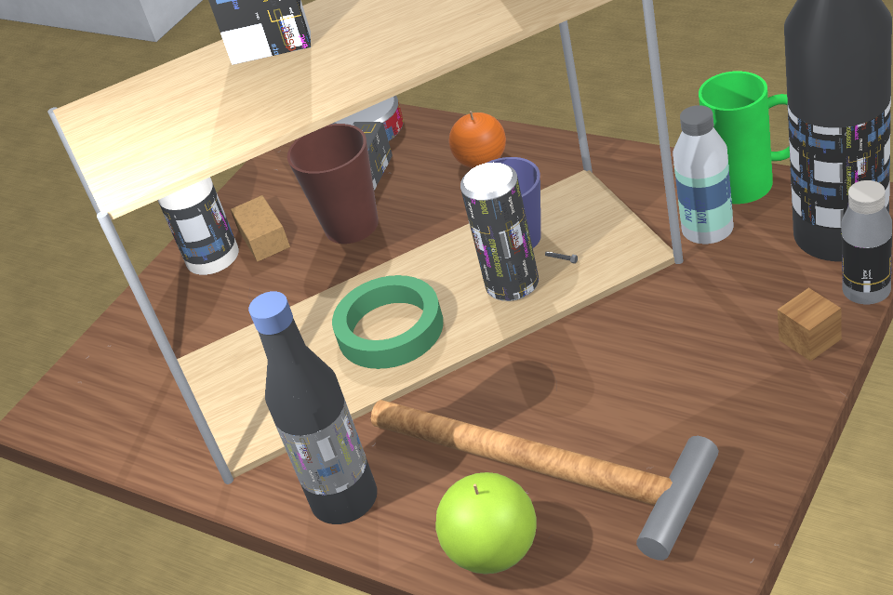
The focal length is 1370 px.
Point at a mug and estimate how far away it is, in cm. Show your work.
Pixel: (744, 130)
Opposite edges: (734, 72), (771, 186)
Size in the image = sqrt((771 - 734)^2 + (186 - 72)^2) = 120 px
True size ≈ 12.0 cm
Depth = focal length * true size / size in the image = 1370 * 12.0 / 120 = 137.0 cm
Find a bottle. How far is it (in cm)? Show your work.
Pixel: (200, 228)
Opposite edges: (176, 240), (226, 218)
Size in the image = sqrt((226 - 176)^2 + (240 - 218)^2) = 55 px
True size ≈ 5.7 cm
Depth = focal length * true size / size in the image = 1370 * 5.7 / 55 = 142.0 cm
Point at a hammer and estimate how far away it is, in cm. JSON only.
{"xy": [573, 468], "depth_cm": 113.5}
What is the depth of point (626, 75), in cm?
282.1
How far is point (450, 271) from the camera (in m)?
1.374
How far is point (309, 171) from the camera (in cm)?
138.1
